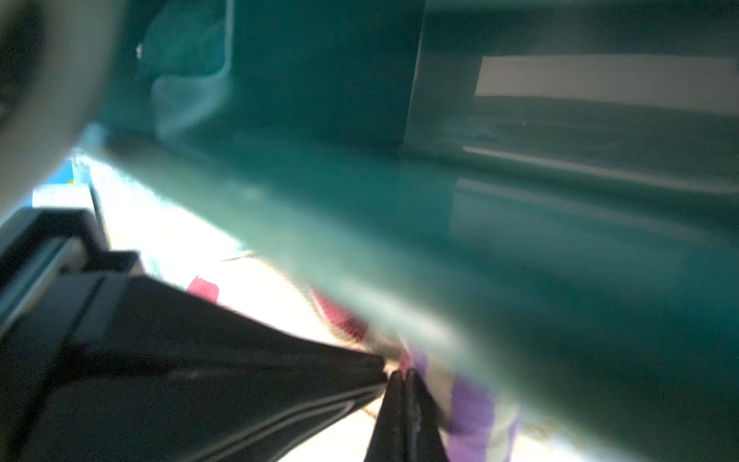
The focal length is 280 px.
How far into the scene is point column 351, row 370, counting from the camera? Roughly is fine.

9 centimetres.

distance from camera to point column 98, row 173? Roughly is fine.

Close to 36 centimetres.

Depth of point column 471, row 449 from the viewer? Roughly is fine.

Approximately 7 centimetres.

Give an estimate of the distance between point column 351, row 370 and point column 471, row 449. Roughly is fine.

Best guess: 4 centimetres.

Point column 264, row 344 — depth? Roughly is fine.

Close to 8 centimetres.

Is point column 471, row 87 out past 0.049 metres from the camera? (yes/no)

Yes

